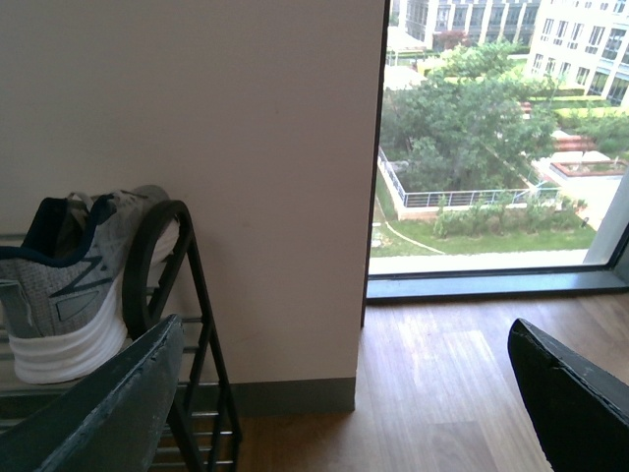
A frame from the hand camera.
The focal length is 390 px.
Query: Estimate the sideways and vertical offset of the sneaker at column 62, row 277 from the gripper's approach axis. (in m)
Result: 0.18 metres to the left; 0.09 metres down
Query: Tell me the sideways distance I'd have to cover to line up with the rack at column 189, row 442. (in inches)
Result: 6 inches to the left
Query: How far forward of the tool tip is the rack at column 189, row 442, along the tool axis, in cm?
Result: Approx. 18 centimetres
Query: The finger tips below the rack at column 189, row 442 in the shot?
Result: No
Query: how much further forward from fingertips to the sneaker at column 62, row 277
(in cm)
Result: Approx. 14 centimetres
